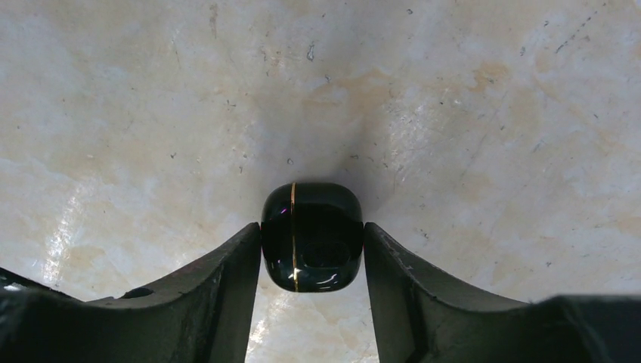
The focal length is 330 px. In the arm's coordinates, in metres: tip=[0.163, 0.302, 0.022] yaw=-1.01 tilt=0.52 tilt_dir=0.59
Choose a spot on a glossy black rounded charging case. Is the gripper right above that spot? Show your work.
Glossy black rounded charging case: at (312, 215)
Where the gripper would land: (311, 228)
Offset right in the image ≈ 0.001 m
Offset up in the image ≈ 0.013 m
Image right, in the arm's axes = (cos(yaw), sin(yaw)) = (cos(-1.01), sin(-1.01)) = (0.532, -0.847)
Image up, in the arm's axes = (-sin(yaw), cos(yaw)) = (0.847, 0.532)
Move = offset right × image right + offset up × image up = 0.001 × (0.532, -0.847) + 0.013 × (0.847, 0.532) = (0.012, 0.006) m
Goal = tip + move = (0.163, 0.302) + (0.012, 0.006) = (0.175, 0.308) m
Distance to move = √(0.012² + 0.006²) = 0.013 m
Lined up (within 0.02 m)? 0.013 < 0.02, so yes
